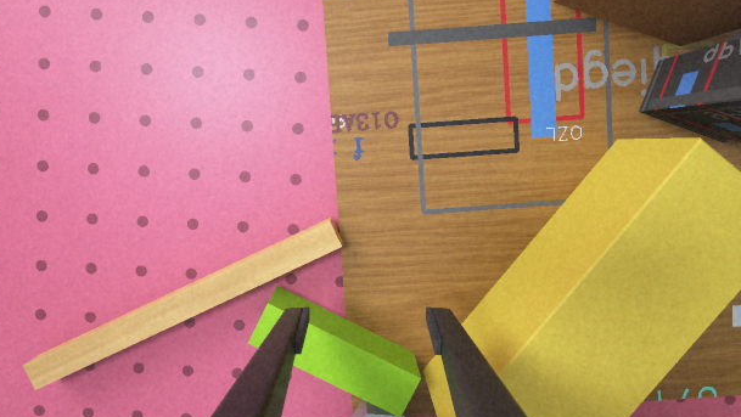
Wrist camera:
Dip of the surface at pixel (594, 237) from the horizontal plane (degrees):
90
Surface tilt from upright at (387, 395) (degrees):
90
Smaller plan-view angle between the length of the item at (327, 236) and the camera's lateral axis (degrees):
25
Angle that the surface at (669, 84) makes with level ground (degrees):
90
